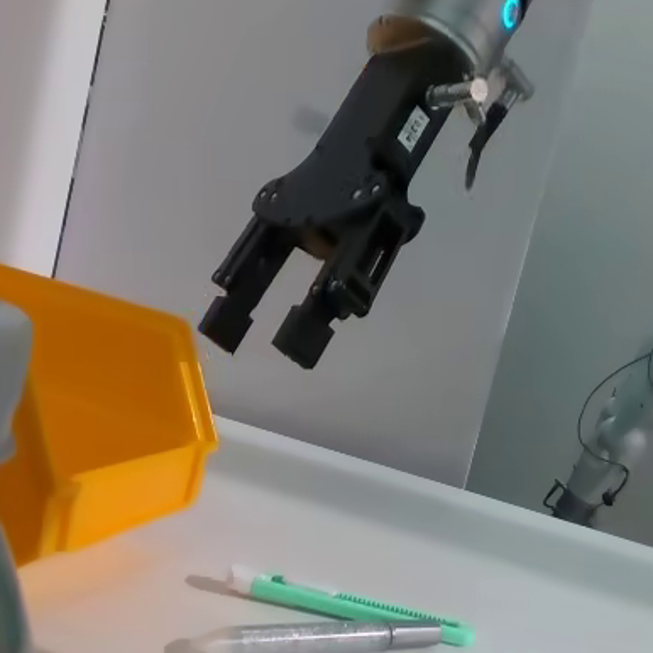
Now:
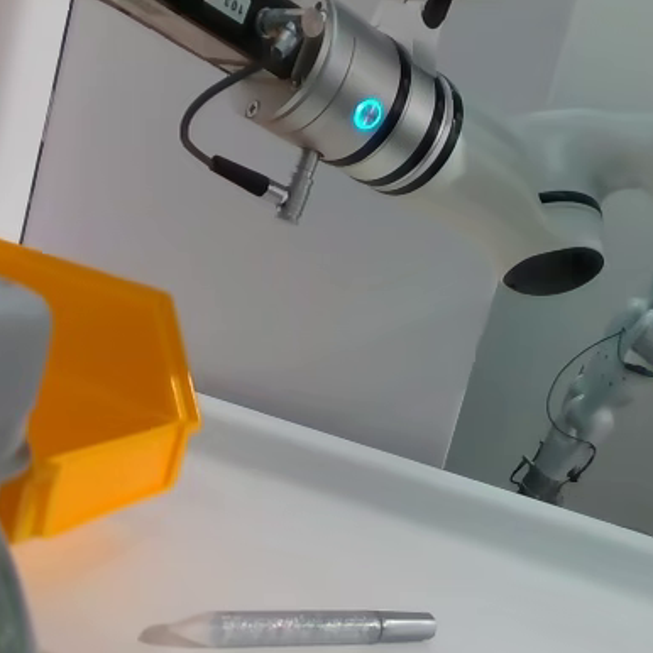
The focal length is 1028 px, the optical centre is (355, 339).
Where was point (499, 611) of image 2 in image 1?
[512, 624]
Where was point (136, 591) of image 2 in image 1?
[156, 604]
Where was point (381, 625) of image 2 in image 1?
[391, 633]
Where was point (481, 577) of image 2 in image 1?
[495, 592]
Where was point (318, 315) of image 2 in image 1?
[339, 340]
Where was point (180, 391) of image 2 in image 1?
[198, 413]
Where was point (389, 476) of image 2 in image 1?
[409, 495]
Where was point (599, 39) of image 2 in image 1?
[623, 63]
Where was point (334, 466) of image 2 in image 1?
[354, 486]
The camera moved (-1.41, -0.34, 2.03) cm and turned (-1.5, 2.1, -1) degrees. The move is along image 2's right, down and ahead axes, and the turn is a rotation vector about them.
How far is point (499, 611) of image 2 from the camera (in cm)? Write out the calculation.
Same point in image 1: (512, 624)
Lens distortion: small
Without the rotation = (512, 624) rotated by (1.5, -2.1, 1) degrees = (468, 596)
Parallax in x = 468 - 499 = -31 px
Pixels from centre = 468 - 355 = 113 px
Depth = (focal length * move right - pixels from centre * move ahead) / parallax = (1028 * (-1.41) - 113 * 2.03) / (-31) = (-1449.48 - 229.39) / (-31) = -1678.87 / (-31) = 54.2 cm
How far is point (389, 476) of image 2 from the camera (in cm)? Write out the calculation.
Same point in image 1: (409, 495)
Lens distortion: small
Without the rotation = (409, 495) rotated by (1.5, -2.1, 1) degrees = (369, 468)
Parallax in x = 369 - 389 = -20 px
Pixels from centre = 369 - 355 = 14 px
Depth = (focal length * move right - pixels from centre * move ahead) / parallax = (1028 * (-1.41) - 14 * 2.03) / (-20) = (-1449.48 - 28.42) / (-20) = -1477.9 / (-20) = 73.9 cm
